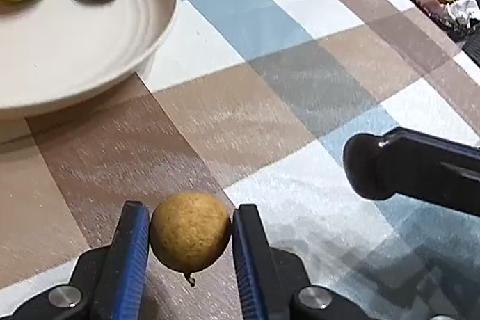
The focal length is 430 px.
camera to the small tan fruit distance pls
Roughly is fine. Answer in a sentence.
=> Its depth is about 12 cm.
